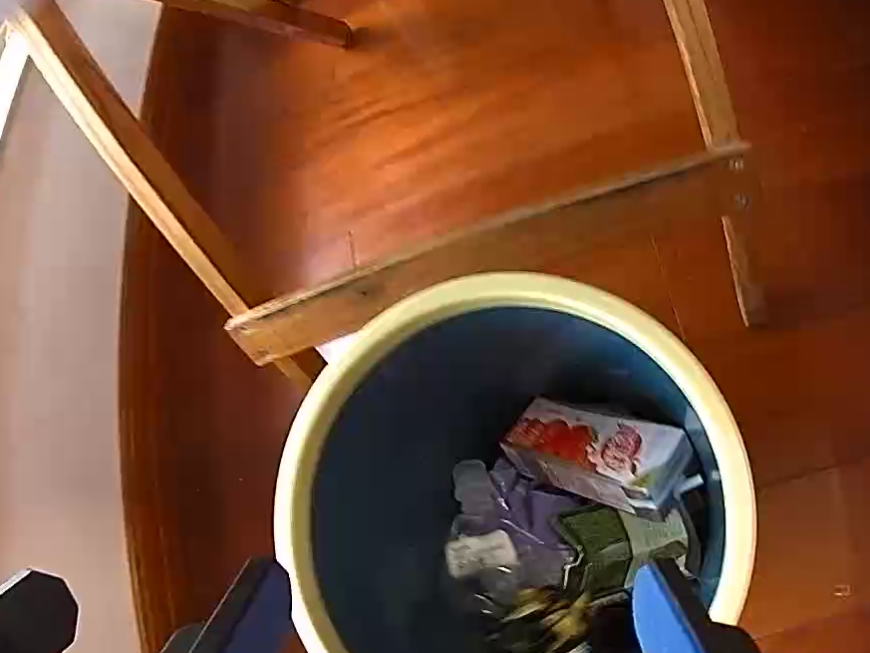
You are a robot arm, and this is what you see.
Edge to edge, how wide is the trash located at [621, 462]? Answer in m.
Maybe 0.060 m.

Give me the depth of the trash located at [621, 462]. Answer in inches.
15.1 in, roughly.

